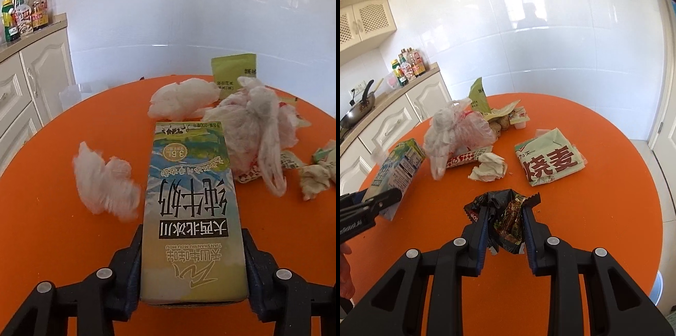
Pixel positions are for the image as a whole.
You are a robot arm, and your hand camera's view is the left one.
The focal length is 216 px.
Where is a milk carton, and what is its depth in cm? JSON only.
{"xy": [192, 213], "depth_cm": 10.0}
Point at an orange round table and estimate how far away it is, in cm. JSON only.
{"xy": [36, 230], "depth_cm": 17.5}
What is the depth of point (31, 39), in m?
0.486
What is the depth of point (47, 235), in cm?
17.4
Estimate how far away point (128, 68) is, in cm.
94.9
